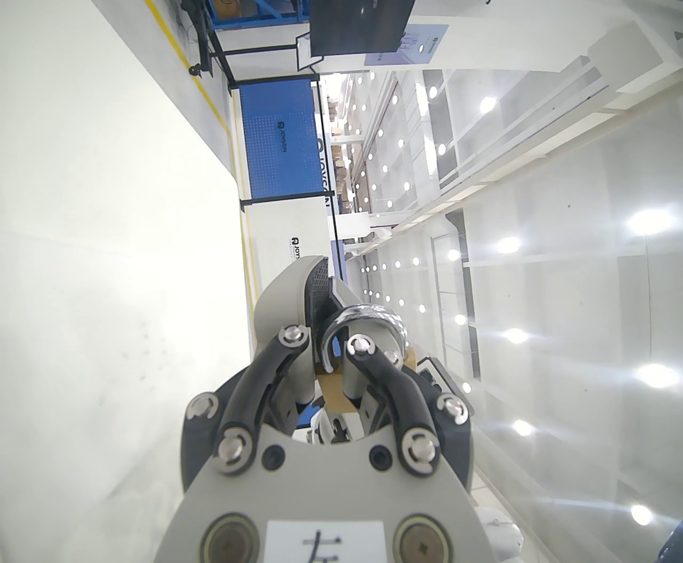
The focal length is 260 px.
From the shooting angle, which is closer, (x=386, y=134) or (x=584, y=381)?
(x=584, y=381)

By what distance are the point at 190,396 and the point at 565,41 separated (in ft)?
15.653

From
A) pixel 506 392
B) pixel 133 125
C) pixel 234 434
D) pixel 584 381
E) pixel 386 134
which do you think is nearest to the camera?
pixel 234 434

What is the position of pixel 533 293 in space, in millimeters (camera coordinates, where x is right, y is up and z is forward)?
(4753, -276, 5807)

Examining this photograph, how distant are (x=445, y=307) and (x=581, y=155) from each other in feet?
16.297

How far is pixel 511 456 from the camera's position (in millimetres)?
6301

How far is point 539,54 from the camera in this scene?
2.823 metres

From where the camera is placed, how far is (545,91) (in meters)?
4.764

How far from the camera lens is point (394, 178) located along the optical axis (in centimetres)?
977.1

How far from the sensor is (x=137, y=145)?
261mm

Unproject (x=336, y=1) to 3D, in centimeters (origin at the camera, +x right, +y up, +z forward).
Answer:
(3.5, 198.4, 166.8)

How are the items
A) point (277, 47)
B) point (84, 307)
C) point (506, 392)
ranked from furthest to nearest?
point (506, 392) → point (277, 47) → point (84, 307)

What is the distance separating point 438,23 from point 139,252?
11.999 feet

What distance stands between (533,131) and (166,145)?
23.027ft

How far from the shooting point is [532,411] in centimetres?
572.7

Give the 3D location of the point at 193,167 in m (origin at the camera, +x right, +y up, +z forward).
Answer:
(-0.219, 0.182, 0.398)

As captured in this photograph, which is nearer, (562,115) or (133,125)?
(133,125)

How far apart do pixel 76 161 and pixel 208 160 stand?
305mm

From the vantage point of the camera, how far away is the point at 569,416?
4.986 m

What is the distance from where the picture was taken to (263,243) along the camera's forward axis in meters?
3.199

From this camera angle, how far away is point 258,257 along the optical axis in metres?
3.221

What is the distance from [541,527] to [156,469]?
9.518 metres

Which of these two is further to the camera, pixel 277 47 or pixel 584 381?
pixel 584 381
